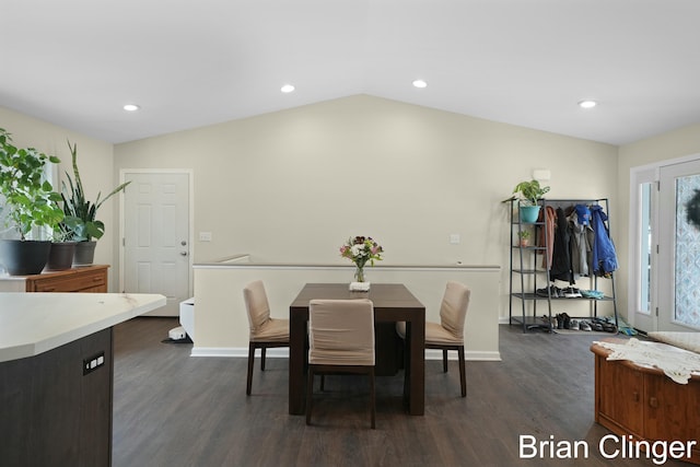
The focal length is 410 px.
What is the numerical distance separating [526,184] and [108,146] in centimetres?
554

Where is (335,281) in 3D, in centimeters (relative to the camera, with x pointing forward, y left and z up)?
(399, 14, -47)

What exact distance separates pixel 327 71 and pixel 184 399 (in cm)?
356

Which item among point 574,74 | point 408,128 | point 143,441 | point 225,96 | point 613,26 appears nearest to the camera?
point 143,441

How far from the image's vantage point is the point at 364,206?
5566 millimetres

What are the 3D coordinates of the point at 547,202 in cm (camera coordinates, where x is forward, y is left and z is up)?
(551, -267, 41)

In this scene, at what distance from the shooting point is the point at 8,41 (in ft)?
9.69

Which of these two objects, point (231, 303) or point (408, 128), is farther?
point (408, 128)

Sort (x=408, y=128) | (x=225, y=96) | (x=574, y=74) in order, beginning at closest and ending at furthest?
1. (x=574, y=74)
2. (x=225, y=96)
3. (x=408, y=128)

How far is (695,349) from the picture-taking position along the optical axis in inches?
106

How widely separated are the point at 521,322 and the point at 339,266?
9.27 ft

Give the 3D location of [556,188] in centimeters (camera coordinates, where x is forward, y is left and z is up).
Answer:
(554, -280, 61)

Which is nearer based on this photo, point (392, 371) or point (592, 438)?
point (592, 438)

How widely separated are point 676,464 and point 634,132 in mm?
3991

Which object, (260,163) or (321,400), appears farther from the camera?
(260,163)

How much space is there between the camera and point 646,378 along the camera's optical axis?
2.28m

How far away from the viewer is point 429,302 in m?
4.04

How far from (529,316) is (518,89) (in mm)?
2975

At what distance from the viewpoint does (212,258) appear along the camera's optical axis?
18.4ft

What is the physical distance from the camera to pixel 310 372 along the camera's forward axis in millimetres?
2629

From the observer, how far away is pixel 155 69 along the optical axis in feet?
12.3

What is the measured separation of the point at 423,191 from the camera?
18.2ft

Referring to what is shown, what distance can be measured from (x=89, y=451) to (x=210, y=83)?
144 inches
